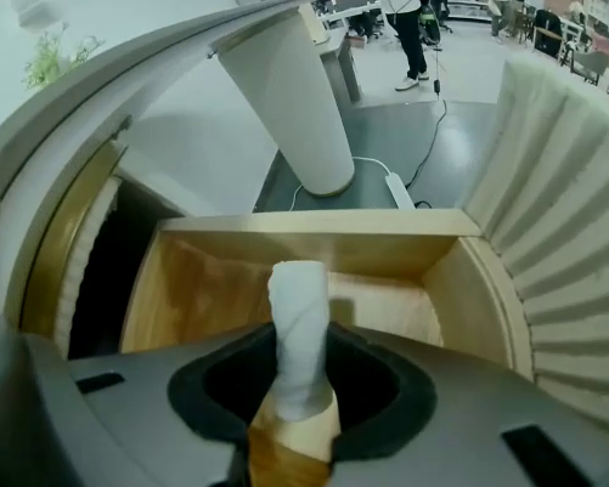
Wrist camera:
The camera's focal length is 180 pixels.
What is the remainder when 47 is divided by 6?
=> The remainder is 5, because 6 times 7 is 42 and 47 minus 42 is 5.
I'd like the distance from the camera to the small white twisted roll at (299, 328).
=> 0.096 metres or so.
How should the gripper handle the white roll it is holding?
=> Hold it with a gentle, steady grip so it isn't crushed or dropped.
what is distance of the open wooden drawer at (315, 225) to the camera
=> 0.104 metres or so.
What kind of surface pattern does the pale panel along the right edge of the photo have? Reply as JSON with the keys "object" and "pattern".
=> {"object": "pale panel on the right", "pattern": "ridged"}
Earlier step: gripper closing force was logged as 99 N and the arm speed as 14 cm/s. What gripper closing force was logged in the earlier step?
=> 99 N
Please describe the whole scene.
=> A dark gripper holds a white roll-shaped item over an open wooden drawer or box. Beyond it are a pale cylindrical post, a white power strip with cables, and a grey floor area. In the background a person in dark trousers stands in a bright room with chairs and desks.
